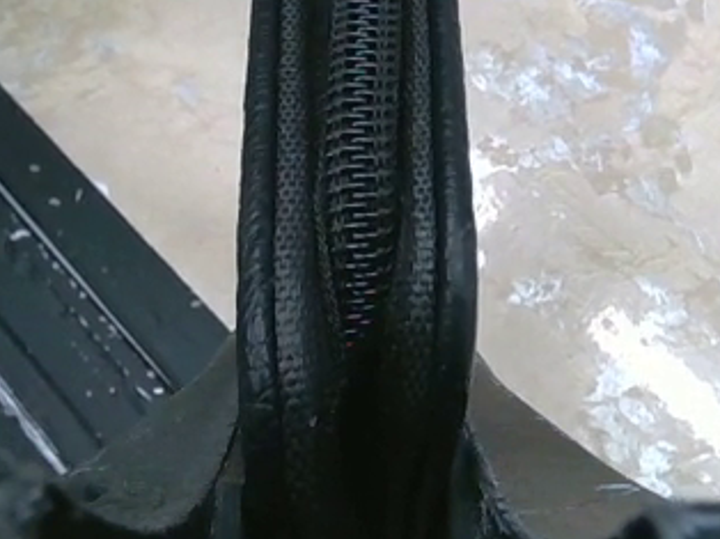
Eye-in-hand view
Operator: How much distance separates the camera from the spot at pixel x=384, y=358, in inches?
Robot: Depth: 3.5 in.
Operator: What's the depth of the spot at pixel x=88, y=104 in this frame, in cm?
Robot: That's 49.5 cm.
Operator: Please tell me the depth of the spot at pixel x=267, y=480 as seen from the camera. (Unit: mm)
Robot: Roughly 79 mm.
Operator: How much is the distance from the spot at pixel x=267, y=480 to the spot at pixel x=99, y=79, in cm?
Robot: It comes to 45.7 cm.
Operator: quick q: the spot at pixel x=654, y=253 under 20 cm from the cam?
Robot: no
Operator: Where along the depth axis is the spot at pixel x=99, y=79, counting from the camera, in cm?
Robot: Somewhere near 49.8 cm.
